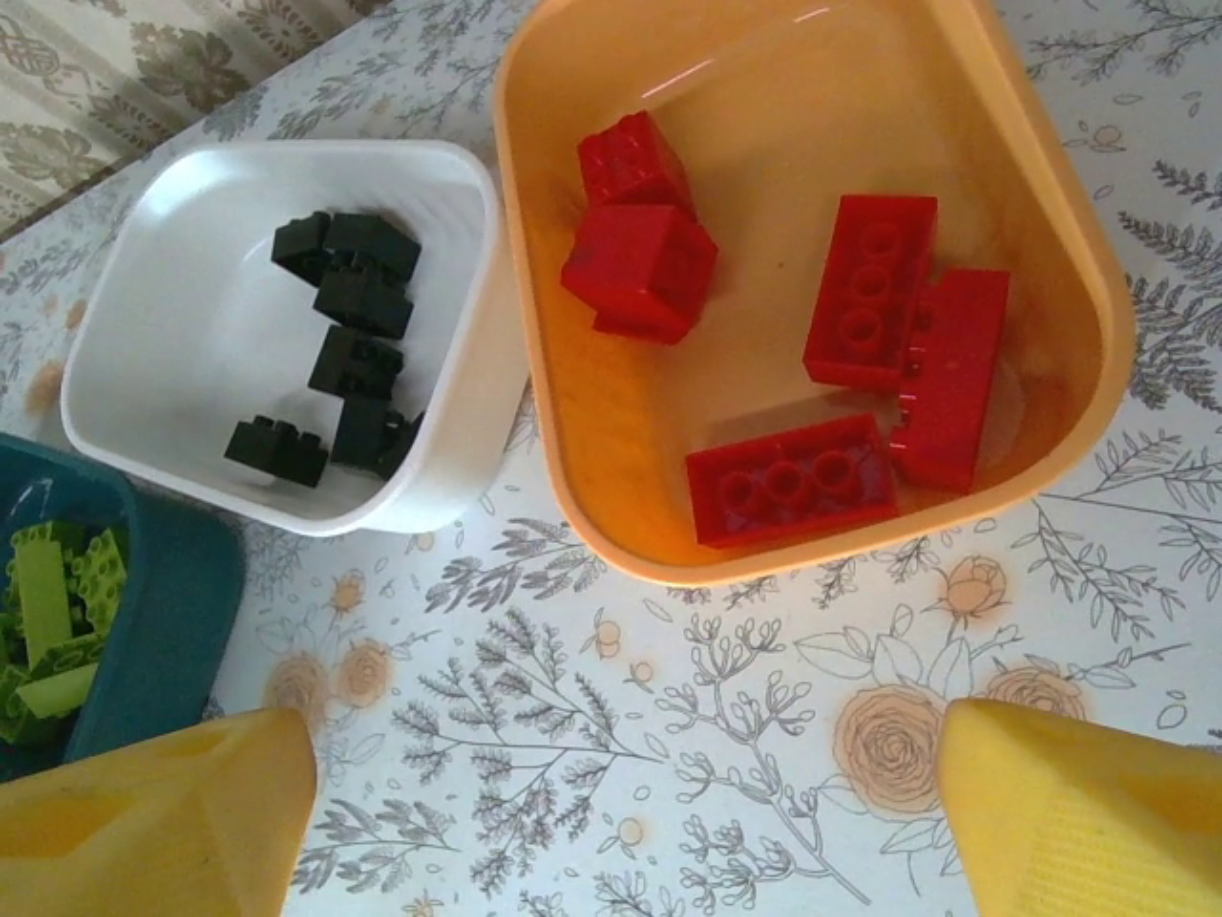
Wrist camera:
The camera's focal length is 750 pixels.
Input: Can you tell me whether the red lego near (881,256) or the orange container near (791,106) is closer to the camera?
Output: The red lego.
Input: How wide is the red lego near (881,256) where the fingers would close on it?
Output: 3.1 centimetres.
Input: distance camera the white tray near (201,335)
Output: 41.8 centimetres.
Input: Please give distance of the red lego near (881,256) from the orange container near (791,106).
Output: 9.6 centimetres.
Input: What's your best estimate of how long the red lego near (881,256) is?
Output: 6.5 centimetres.
